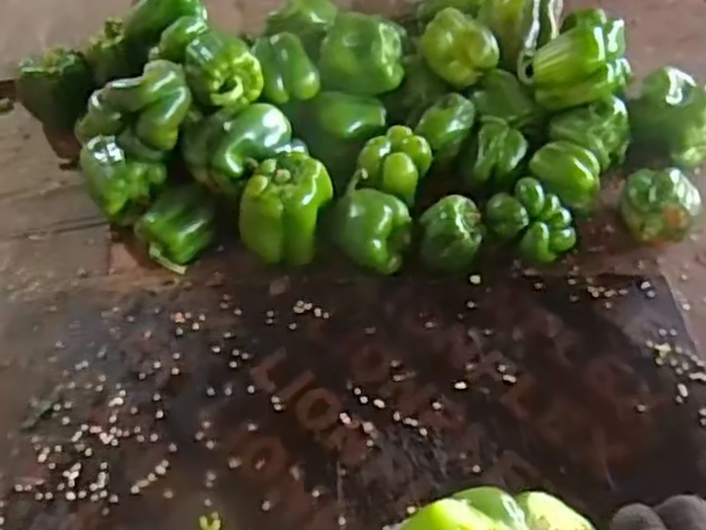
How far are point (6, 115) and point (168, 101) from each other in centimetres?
32.6

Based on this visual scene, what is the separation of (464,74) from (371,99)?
0.097m

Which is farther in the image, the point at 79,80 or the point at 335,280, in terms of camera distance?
the point at 79,80

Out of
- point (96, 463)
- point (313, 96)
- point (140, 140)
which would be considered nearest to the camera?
point (96, 463)

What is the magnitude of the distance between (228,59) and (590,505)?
48.5 cm

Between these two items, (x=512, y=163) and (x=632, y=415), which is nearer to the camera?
(x=632, y=415)

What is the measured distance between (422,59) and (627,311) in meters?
0.330

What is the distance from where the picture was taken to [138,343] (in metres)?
0.668

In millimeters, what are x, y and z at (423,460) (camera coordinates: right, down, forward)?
(52, 145, 588)

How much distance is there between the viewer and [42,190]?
32.52 inches

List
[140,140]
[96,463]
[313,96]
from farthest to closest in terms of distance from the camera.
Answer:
[313,96] → [140,140] → [96,463]

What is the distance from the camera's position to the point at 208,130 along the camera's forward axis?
705mm

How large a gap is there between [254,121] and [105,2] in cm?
43.6

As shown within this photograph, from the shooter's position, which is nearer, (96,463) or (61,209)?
(96,463)

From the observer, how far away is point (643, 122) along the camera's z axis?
0.776 meters

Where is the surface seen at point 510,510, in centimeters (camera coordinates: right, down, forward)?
(6.8, 10.6, 34.3)

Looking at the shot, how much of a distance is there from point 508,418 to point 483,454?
1.58 inches

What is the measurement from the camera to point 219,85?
28.53 inches

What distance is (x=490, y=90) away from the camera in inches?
30.36

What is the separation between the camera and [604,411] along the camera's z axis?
0.610m

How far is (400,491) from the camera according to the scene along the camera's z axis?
57.4 cm

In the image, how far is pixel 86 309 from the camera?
0.692 m

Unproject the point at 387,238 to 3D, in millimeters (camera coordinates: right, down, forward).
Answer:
(30, -23, 686)
